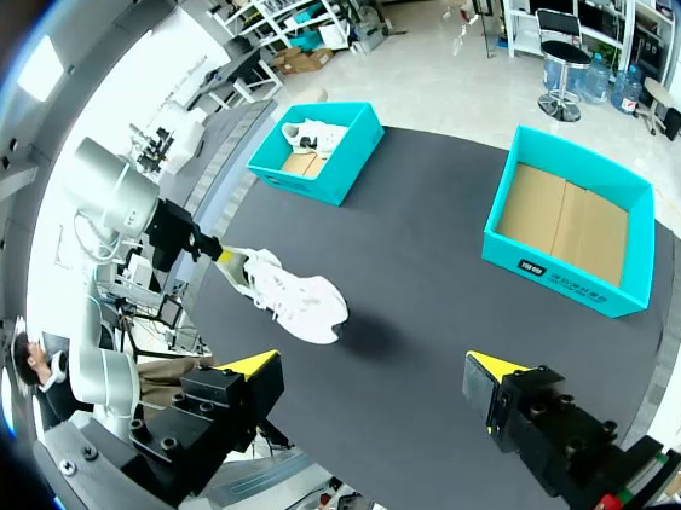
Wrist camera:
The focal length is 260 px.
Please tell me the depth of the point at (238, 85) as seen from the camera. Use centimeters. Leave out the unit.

259.8

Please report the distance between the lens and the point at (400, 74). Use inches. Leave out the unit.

80.8

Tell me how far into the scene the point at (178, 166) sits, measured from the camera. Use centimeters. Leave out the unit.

166.8

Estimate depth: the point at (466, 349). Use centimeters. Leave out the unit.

45.3

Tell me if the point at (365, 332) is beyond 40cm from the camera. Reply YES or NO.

YES

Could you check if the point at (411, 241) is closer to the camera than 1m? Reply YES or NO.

YES

